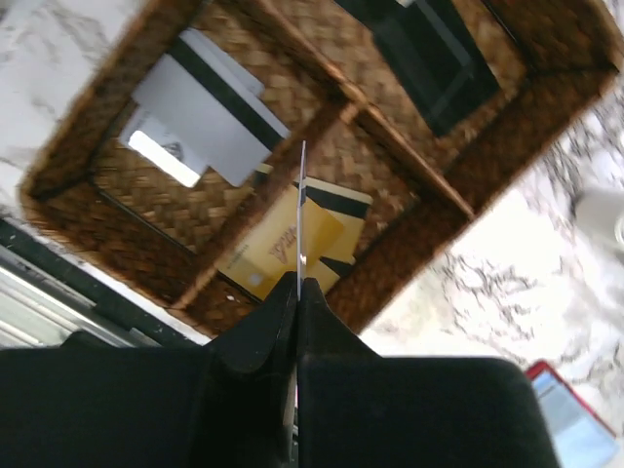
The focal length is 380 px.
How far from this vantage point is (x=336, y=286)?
0.961 feet

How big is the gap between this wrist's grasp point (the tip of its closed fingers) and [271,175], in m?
0.116

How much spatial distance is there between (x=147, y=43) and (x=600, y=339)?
0.440 metres

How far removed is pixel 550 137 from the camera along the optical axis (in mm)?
203

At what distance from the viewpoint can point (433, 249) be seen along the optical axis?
0.221 m

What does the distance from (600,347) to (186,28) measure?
1.451 feet

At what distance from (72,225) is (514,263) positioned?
0.320 metres

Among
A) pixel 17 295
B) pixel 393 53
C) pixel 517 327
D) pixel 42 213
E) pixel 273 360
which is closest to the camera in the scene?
pixel 273 360

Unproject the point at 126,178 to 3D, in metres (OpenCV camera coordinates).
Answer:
(-0.126, -0.040, 0.253)

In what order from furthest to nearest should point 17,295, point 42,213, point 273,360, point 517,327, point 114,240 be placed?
point 517,327
point 17,295
point 114,240
point 42,213
point 273,360

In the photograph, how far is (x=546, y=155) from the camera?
287 mm

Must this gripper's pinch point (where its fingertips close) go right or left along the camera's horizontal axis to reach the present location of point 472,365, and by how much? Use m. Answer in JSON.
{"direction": "right", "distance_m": 0.020}

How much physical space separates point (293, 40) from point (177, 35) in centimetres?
8.9

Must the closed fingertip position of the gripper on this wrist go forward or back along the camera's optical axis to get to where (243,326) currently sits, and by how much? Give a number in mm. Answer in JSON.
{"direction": "back", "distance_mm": 57}

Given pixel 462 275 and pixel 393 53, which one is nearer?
pixel 393 53

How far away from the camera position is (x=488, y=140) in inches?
10.04

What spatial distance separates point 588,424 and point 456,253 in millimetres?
254

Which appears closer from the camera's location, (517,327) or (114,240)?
(114,240)

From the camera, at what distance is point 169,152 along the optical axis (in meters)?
0.250

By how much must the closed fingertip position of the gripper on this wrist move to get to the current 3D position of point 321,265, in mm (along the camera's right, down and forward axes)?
(11, 2, 140)

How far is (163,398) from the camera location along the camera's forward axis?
0.100 feet

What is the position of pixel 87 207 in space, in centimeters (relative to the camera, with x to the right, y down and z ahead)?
(-13.7, -1.9, 22.8)

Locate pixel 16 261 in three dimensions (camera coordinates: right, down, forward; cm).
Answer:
(-22.0, 1.7, 27.8)

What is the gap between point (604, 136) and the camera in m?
0.287

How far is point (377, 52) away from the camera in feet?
0.805

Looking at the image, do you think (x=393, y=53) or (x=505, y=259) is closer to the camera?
(x=393, y=53)

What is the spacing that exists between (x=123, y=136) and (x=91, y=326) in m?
0.155
